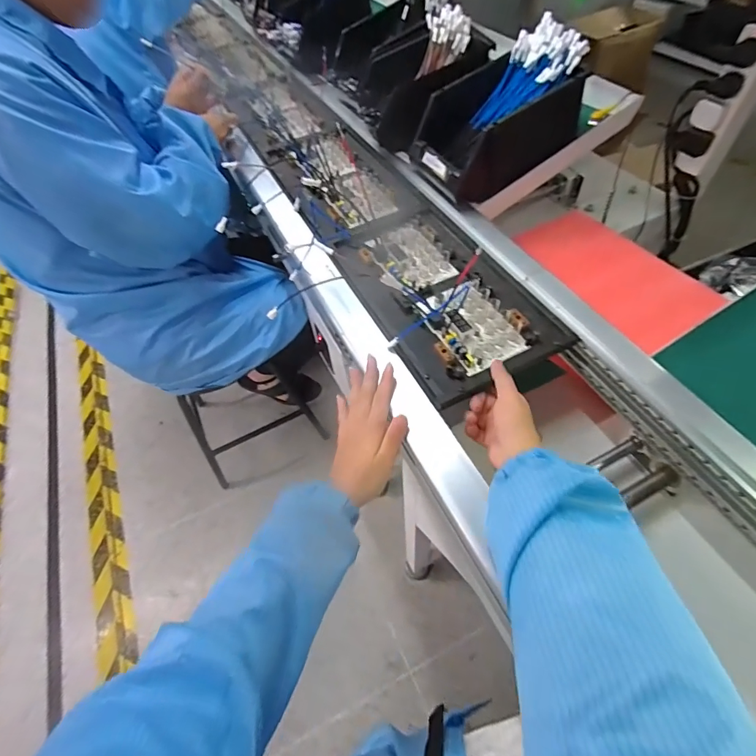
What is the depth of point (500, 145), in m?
0.616
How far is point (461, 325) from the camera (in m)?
0.560
